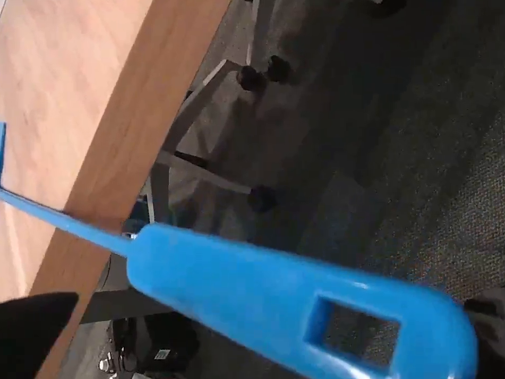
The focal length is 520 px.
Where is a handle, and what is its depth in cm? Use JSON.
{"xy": [267, 299], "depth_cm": 10.7}
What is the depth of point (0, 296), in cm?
30.5
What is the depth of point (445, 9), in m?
0.996
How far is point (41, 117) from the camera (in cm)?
31.9
